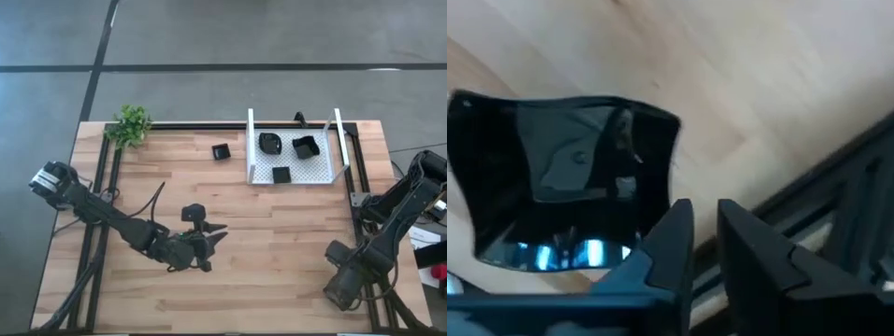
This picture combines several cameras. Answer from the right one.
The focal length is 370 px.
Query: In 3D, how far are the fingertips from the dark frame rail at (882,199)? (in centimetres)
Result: 9.6
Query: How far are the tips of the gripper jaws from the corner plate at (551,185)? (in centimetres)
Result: 10.7
